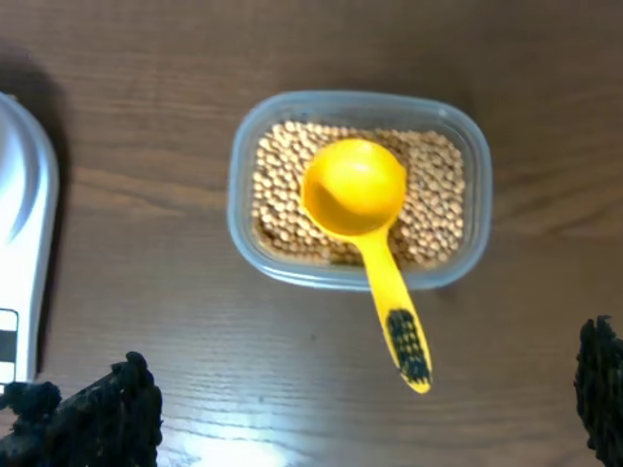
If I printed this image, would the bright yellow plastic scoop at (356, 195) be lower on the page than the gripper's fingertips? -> no
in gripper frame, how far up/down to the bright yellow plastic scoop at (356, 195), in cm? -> down: 2.0 cm
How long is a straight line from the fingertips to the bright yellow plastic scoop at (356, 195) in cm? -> about 18.6 cm
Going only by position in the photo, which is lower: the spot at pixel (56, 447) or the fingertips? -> the spot at pixel (56, 447)
